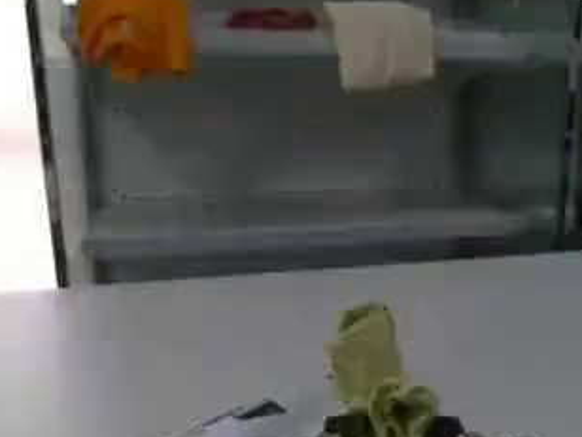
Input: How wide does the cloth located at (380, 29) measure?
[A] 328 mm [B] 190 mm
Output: B
